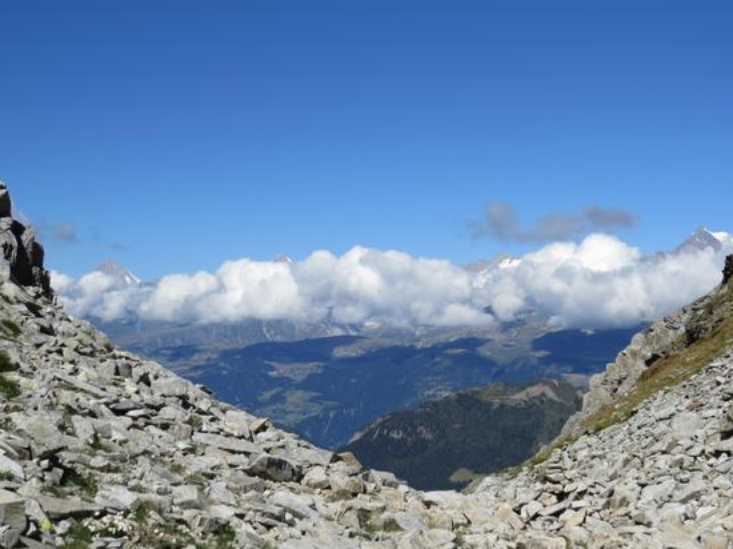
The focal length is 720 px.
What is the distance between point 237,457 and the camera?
27943 mm

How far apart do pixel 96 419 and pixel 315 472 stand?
863 cm

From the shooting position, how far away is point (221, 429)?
3194 cm

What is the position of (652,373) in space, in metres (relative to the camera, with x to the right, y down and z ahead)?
(30.70, 10.65, 76.84)

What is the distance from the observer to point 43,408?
2402cm

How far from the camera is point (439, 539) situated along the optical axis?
23.2m

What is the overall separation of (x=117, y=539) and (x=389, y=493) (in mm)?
15093

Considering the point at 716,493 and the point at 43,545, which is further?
the point at 716,493

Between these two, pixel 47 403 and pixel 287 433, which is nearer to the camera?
pixel 47 403

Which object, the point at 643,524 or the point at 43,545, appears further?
the point at 643,524

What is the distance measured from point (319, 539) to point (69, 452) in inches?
306

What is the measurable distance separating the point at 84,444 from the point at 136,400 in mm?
7757

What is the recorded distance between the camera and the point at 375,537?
2325 centimetres

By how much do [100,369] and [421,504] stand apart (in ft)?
52.0

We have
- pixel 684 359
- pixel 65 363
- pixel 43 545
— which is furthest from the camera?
pixel 684 359

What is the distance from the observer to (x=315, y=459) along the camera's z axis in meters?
32.2

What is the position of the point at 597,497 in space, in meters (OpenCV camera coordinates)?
(9.60, 9.26, 29.81)

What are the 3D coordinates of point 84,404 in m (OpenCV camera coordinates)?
(-10.41, 4.80, 26.62)

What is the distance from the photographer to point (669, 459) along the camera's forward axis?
32763mm

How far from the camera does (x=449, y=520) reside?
1054 inches

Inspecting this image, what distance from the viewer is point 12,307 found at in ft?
116

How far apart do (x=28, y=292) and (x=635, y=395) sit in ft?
169

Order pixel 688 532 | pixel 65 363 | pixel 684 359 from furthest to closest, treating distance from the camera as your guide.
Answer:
pixel 684 359 > pixel 65 363 > pixel 688 532
